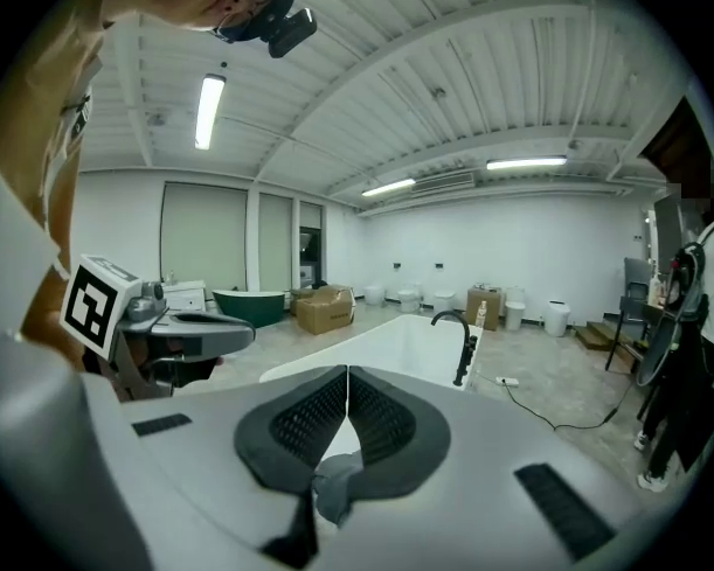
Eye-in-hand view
Tell me the distance between the camera and the spot at pixel (372, 318).
11.5 feet.
If I'm looking through this camera, how far away is the spot at pixel (346, 196)?
13.5 feet.
whats closer to the camera the spot at pixel (299, 252) or the spot at pixel (193, 225)
The spot at pixel (193, 225).
